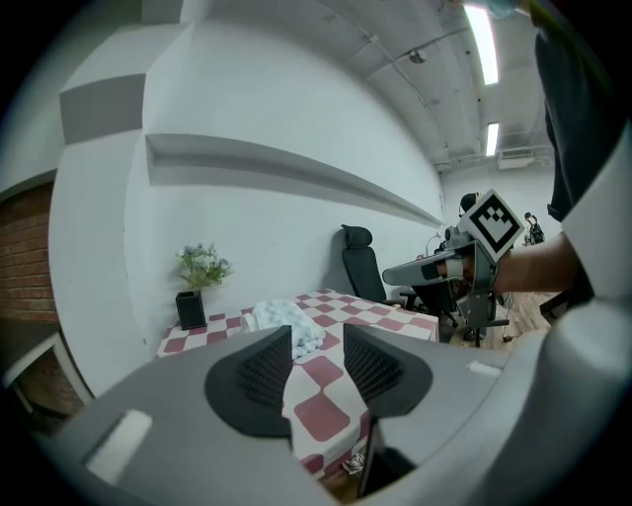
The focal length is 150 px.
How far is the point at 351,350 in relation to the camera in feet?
0.32

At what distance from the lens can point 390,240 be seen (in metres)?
1.51

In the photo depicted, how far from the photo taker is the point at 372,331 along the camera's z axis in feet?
0.31

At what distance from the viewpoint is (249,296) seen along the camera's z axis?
687mm

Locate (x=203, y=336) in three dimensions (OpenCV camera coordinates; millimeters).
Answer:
(-358, 271, 378)

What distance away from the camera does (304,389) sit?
22.3cm

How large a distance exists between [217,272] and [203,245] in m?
0.17

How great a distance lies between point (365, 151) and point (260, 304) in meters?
1.28

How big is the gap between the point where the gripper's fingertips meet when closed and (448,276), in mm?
158

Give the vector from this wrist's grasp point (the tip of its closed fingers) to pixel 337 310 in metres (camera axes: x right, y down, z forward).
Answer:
(0.083, 0.185, 0.473)

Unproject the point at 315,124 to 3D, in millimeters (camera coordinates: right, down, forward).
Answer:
(4, -772, 732)

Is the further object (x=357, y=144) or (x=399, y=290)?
(x=399, y=290)

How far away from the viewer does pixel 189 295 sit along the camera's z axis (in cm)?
45.5

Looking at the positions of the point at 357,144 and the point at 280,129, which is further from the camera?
the point at 357,144

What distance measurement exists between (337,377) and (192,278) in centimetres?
57.1

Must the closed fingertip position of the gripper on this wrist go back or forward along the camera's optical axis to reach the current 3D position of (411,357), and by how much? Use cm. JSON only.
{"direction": "back", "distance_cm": 5.2}

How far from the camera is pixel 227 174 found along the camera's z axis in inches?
24.39

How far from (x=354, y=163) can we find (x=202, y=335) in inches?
47.91

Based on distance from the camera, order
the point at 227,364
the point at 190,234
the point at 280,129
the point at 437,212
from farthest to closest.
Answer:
the point at 437,212, the point at 280,129, the point at 190,234, the point at 227,364

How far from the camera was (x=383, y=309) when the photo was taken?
0.55 meters

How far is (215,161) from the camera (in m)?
0.58

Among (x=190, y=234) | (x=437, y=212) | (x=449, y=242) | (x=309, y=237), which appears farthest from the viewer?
(x=437, y=212)

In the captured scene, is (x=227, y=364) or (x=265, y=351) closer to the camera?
(x=227, y=364)

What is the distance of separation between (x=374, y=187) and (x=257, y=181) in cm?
92.7

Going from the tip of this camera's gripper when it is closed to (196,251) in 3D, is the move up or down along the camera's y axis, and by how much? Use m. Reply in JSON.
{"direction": "up", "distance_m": 0.057}

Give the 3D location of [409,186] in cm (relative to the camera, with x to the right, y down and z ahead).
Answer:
(117.6, -82.7, 158.7)

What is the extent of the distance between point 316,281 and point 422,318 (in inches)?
24.32
